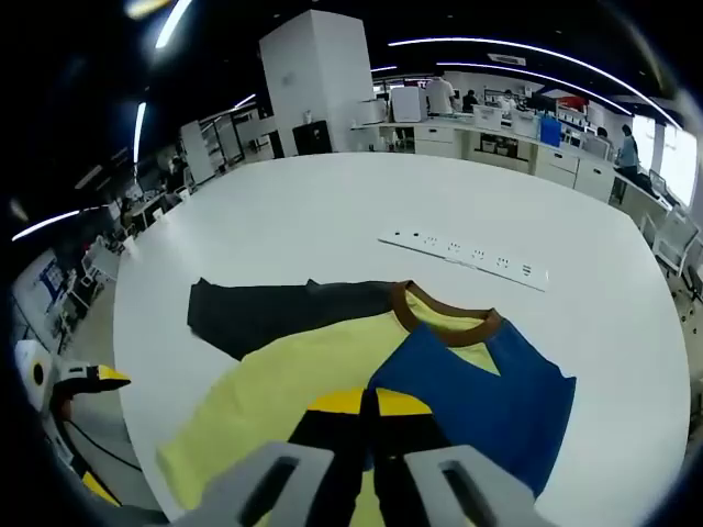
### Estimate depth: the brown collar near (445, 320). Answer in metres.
0.256m

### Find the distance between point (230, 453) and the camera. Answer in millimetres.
162mm

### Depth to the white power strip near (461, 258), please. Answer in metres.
0.338m

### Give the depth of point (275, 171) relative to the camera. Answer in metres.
0.980m

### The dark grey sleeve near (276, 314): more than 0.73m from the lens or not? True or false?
false

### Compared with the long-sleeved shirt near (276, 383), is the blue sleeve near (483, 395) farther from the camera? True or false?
false

